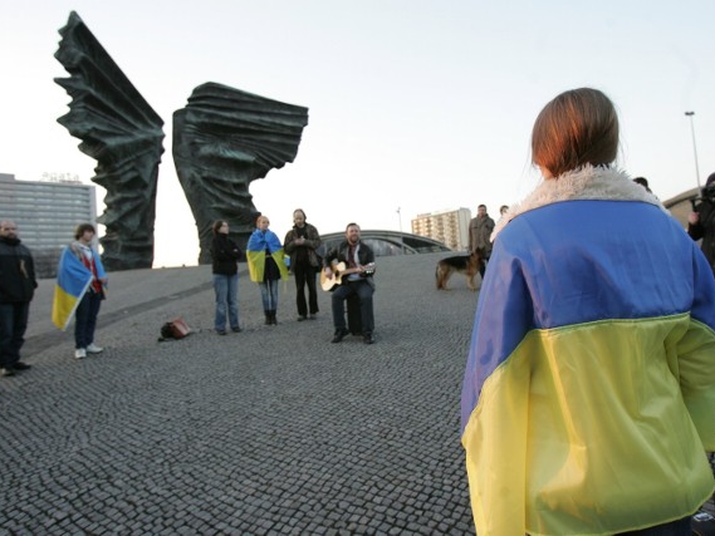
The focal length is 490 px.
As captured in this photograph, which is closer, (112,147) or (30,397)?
(30,397)

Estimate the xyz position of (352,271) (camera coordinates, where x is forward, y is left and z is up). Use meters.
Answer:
(6.38, 0.06, -0.05)

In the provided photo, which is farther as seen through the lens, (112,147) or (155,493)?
(112,147)

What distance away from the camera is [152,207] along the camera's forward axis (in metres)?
19.1

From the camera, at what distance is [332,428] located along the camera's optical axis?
336 centimetres

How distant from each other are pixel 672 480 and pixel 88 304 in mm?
6650

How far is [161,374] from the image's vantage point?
5.11 meters

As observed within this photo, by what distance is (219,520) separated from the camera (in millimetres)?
2364

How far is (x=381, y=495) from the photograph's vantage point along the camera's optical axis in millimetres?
2478

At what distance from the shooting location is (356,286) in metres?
6.42

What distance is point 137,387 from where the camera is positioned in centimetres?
470

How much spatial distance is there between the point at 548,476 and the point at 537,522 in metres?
0.10

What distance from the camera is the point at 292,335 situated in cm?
677

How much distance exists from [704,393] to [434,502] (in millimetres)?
1544

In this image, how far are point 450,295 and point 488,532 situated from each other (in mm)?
8653

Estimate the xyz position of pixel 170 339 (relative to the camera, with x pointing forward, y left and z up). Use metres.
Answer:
(7.00, 2.63, -1.01)

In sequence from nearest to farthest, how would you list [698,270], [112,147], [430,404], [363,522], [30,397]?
[698,270], [363,522], [430,404], [30,397], [112,147]

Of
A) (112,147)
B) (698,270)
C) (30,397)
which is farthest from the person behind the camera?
(112,147)

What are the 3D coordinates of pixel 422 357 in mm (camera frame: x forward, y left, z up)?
(5089, -681, -927)

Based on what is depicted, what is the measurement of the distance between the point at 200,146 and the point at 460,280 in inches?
450

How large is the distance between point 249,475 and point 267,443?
408 mm

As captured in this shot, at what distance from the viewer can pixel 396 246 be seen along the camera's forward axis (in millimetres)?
31131

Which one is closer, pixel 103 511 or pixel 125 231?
pixel 103 511
